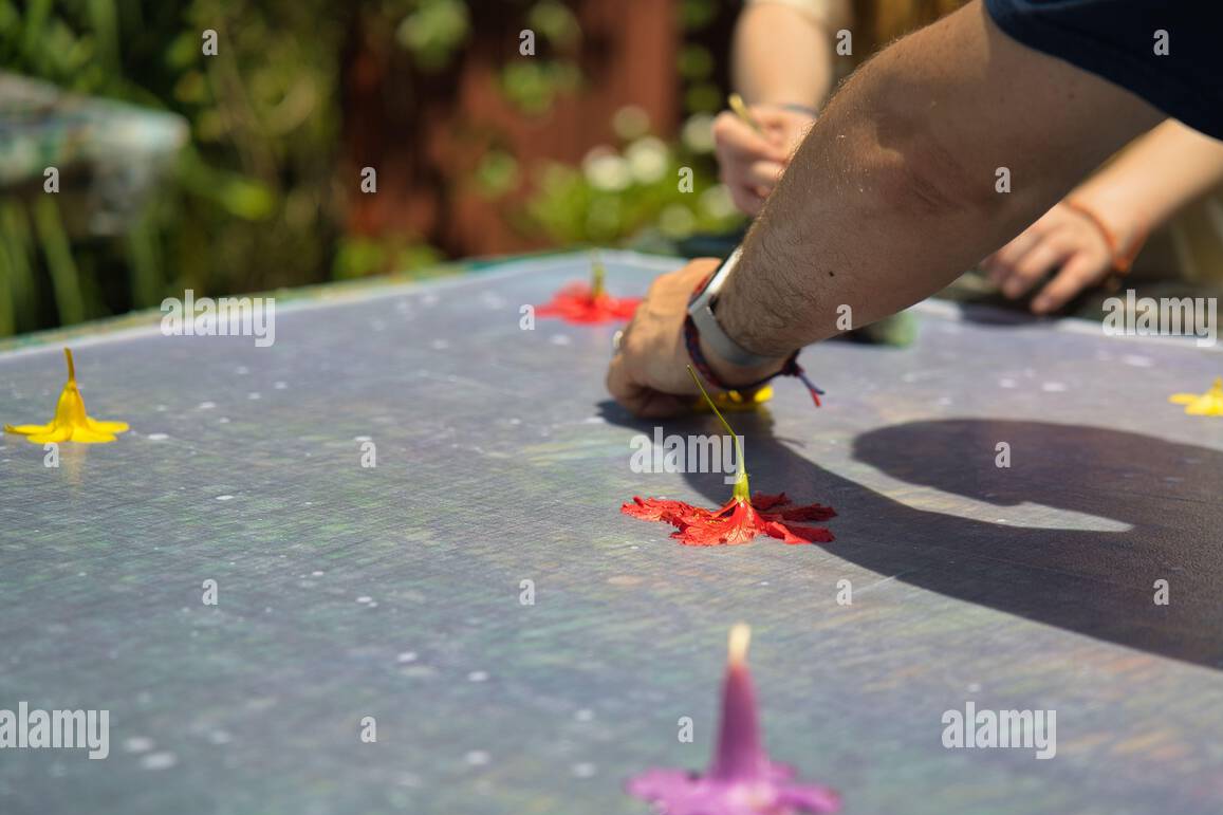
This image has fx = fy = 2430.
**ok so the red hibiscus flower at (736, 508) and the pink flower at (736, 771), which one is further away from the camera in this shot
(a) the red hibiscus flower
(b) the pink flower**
(a) the red hibiscus flower

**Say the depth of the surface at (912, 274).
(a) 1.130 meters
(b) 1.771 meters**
(a) 1.130 meters

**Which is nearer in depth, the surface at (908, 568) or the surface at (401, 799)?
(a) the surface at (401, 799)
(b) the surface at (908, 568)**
(a) the surface at (401, 799)

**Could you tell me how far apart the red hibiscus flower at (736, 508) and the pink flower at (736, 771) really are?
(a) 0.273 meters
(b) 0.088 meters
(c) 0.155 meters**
(a) 0.273 meters

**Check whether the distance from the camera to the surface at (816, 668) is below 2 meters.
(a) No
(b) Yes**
(b) Yes

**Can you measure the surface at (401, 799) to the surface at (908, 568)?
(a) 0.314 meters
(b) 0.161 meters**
(a) 0.314 meters

